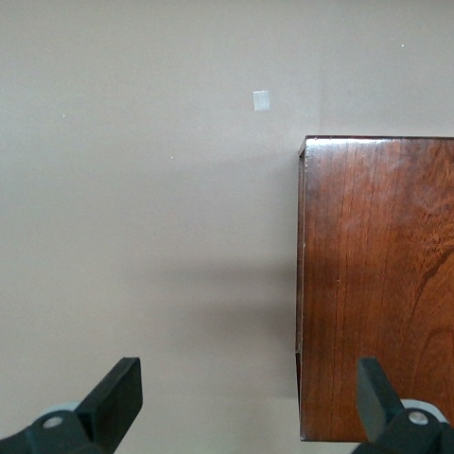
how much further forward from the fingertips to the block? 223 mm
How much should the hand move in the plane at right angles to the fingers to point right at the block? 168 mm right, 43 mm up
